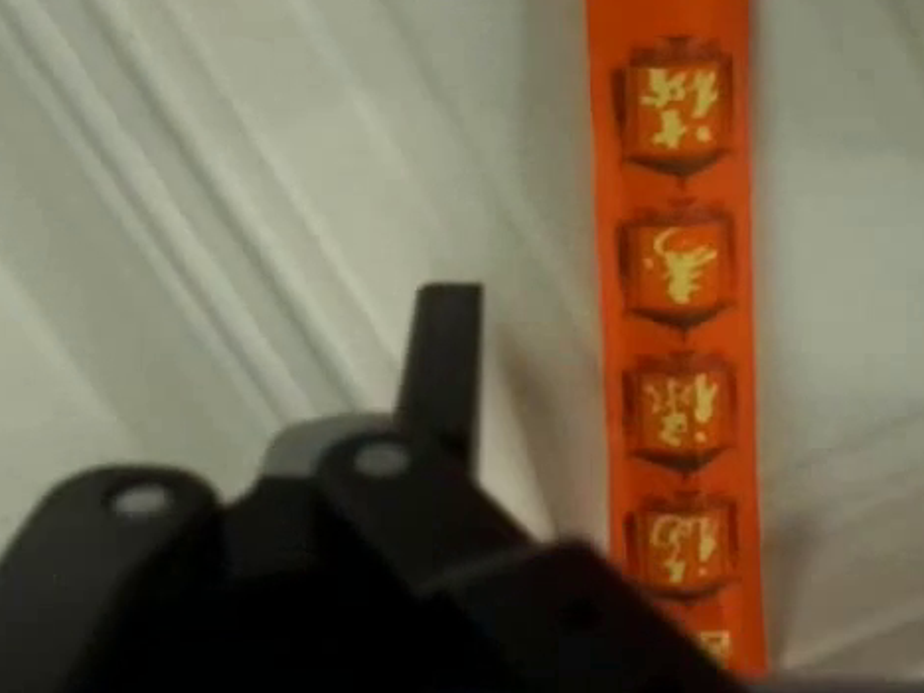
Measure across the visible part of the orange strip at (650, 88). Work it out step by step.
Physical size ≈ 2.7 cm
Edges: (589, 90), (751, 87)
Apparent size = √((751 − 589)² + (90 − 87)²) = 162 px
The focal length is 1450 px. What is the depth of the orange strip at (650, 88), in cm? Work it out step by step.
Depth = focal length × physical size ÷ apparent size = 1450 × 2.7 ÷ 162 = 24.2 cm
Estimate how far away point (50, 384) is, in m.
0.273
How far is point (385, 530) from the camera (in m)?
0.111
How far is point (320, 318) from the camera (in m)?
0.224
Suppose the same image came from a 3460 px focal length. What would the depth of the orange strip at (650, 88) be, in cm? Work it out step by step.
Depth = focal length × physical size ÷ apparent size = 3460 × 2.7 ÷ 162 = 57.7 cm
